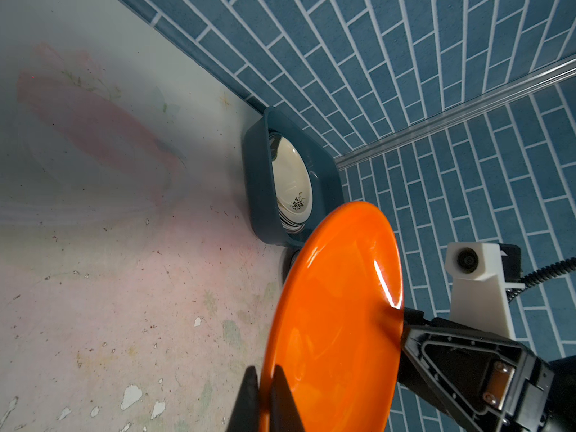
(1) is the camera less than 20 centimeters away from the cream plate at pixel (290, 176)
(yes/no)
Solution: no
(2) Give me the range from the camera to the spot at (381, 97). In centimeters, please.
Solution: about 64.1 centimeters
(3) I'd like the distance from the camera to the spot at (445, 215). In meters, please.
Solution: about 0.716 meters
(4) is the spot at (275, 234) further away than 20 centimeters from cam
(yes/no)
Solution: yes
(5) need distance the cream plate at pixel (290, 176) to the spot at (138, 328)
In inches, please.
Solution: about 14.7 inches
